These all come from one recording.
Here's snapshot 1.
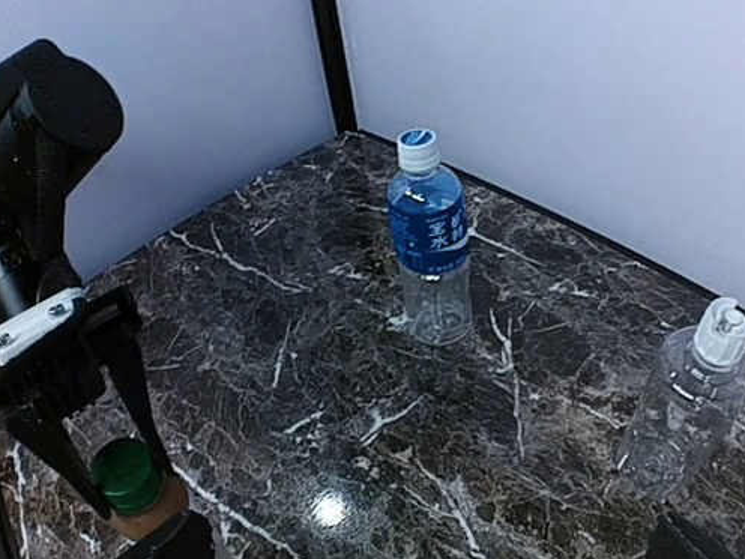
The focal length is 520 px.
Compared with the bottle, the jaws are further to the left in the image.
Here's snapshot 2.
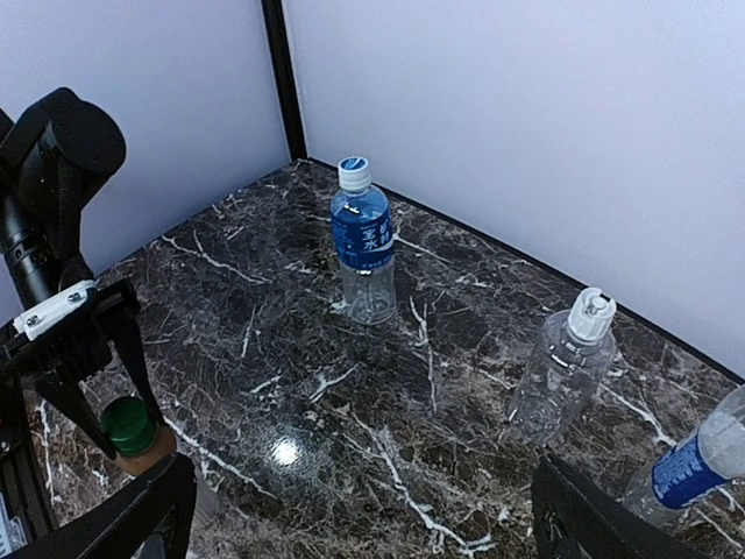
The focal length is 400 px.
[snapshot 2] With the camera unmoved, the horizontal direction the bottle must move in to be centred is left.
